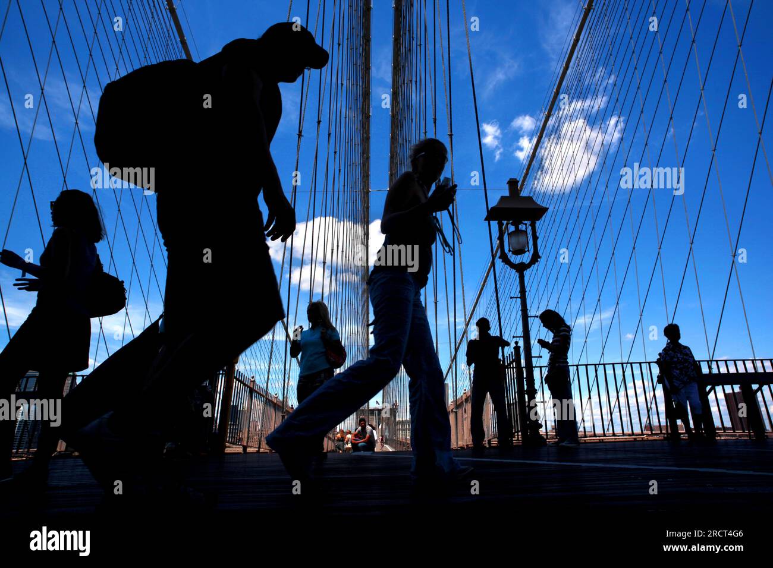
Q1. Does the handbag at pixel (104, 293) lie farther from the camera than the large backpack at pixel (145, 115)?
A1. Yes

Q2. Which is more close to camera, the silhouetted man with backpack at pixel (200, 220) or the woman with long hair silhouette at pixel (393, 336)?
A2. The silhouetted man with backpack

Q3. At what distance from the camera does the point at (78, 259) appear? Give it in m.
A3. Approximately 3.06 m

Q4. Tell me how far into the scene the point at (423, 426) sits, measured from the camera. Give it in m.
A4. Approximately 2.75 m

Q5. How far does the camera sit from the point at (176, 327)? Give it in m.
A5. Approximately 1.94 m

